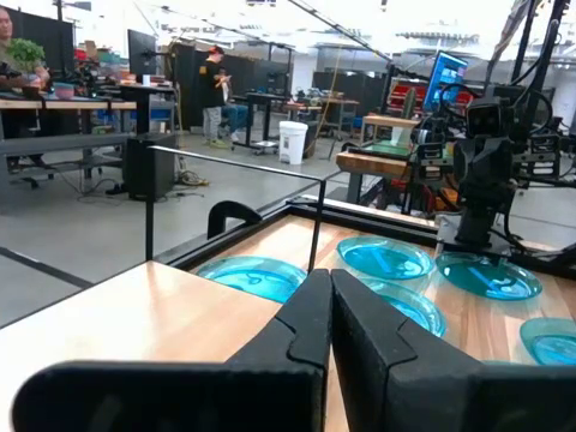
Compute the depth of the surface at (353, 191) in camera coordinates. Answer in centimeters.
The depth is 219cm.

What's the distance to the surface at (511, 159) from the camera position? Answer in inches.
Its depth is about 20in.

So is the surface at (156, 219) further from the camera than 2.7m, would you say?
Yes.

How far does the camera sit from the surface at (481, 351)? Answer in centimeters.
The camera is 43cm from the surface at (481, 351).

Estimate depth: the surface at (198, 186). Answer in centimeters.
Estimated at 446cm.

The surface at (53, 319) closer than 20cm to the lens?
No.

